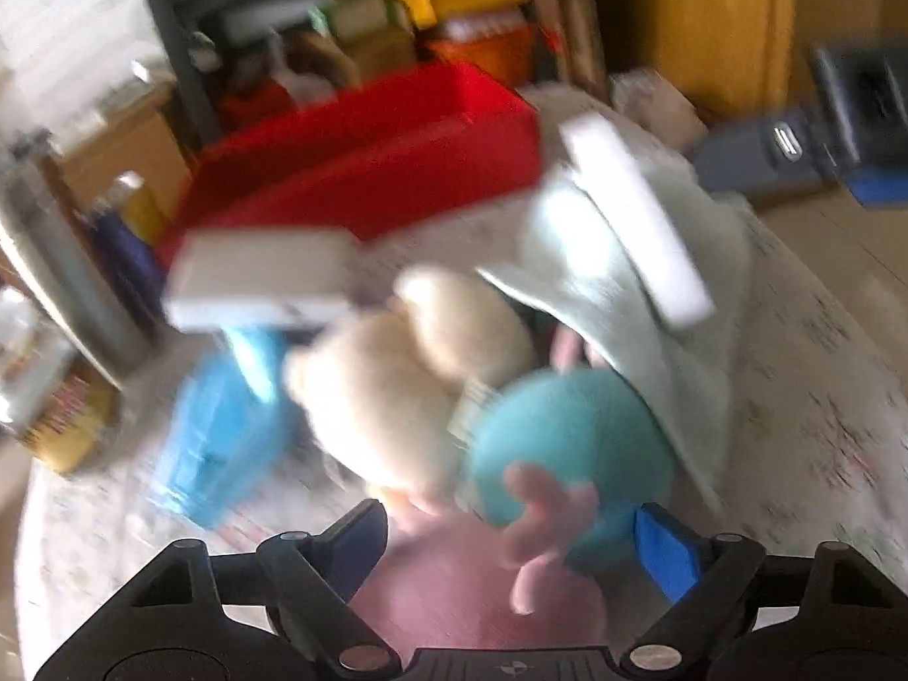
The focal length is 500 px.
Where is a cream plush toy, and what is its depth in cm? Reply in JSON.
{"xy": [380, 383], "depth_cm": 18.7}
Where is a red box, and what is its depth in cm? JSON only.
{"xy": [416, 145], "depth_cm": 28.4}
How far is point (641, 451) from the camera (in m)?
0.162
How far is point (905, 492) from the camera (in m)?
0.177
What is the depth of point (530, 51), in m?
0.766
